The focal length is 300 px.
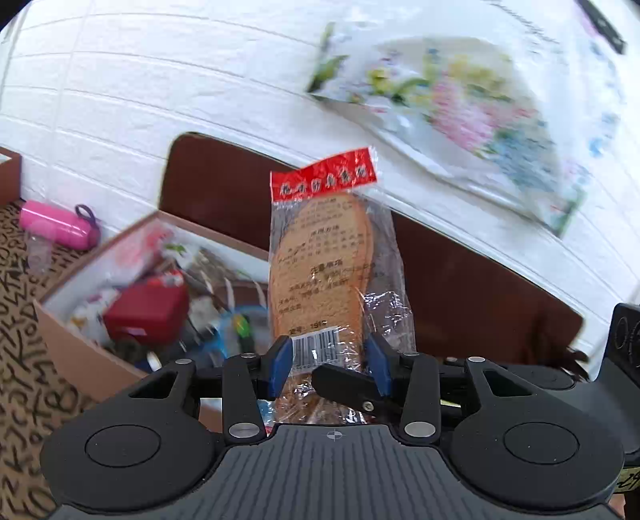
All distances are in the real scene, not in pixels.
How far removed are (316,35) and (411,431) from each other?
0.419 m

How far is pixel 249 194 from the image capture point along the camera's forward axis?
38.5 centimetres

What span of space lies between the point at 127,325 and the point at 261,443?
0.255m

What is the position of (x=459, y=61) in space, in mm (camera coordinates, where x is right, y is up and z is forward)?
(141, 236, 250)

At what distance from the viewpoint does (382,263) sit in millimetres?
175

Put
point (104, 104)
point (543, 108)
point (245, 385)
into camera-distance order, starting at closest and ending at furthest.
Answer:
point (245, 385) → point (543, 108) → point (104, 104)

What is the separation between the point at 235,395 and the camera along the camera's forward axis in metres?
0.075

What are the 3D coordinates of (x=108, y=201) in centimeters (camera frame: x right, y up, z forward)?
(-38.8, 12.5, 40.0)

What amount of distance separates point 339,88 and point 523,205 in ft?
1.005

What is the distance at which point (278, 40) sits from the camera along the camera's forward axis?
299 millimetres

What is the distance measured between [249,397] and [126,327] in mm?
241

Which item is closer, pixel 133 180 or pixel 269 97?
pixel 269 97

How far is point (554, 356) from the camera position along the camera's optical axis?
1.434 feet

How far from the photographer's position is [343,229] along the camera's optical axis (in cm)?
18.5

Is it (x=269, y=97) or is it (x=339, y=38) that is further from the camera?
(x=269, y=97)

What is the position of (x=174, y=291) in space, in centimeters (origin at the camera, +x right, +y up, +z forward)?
(-16.6, -1.9, 28.3)

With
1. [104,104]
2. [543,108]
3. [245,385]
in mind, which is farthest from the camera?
[104,104]

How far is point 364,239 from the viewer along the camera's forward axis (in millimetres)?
179

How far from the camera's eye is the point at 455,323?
0.470m

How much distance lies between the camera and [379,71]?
10.68 inches

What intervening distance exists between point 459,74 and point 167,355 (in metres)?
0.421

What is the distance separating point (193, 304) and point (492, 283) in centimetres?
43.1
